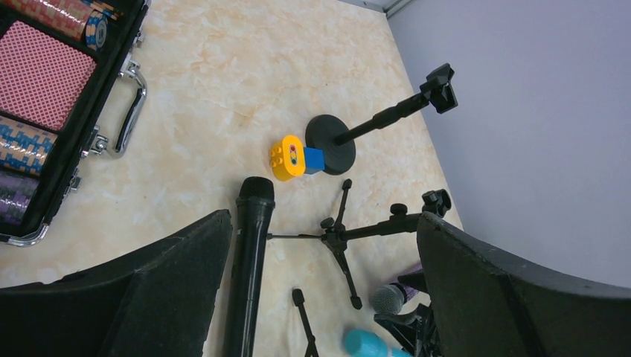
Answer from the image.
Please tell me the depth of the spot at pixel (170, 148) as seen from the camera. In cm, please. 38.5 cm
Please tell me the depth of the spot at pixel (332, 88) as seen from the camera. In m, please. 0.623 m
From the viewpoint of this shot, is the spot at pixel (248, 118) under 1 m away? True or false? true
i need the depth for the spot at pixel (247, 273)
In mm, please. 371 mm
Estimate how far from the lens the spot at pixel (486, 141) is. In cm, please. 81.7 cm
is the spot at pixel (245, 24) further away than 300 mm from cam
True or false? true
